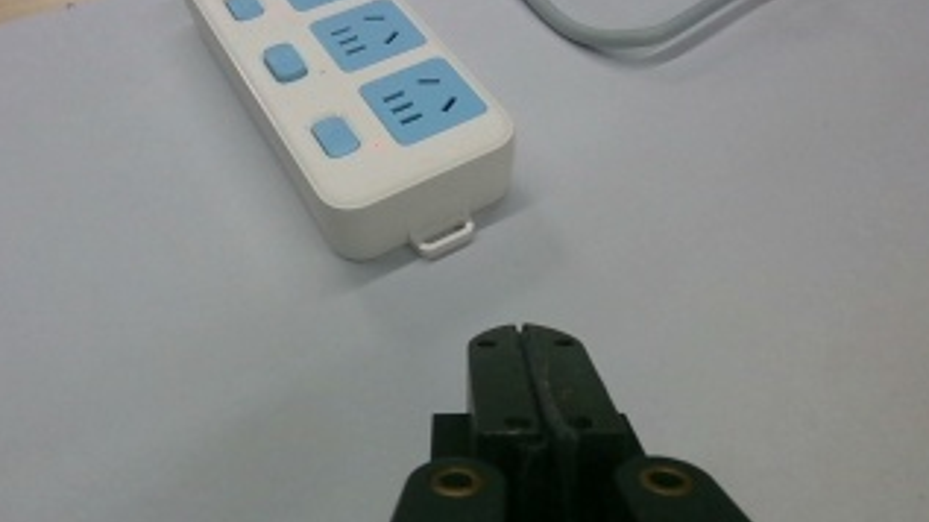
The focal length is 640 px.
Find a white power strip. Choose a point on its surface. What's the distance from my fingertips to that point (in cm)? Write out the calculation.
Where the fingertips would meet: at (523, 377), depth: about 11.4 cm
White power strip: at (379, 121), depth: about 21.2 cm
Forward = object depth - fingertip depth = 21.2 - 11.4 = 9.8 cm
Right of the fingertips: about -3.9 cm
Down from the fingertips: about -7.9 cm
Total distance = sqrt(forward^2 + right^2 + down^2) = sqrt(9.8^2 + (-3.9)^2 + (-7.9)^2) = 13.2 cm
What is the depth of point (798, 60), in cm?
28.0
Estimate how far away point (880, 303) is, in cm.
21.5
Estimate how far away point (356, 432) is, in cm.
18.9
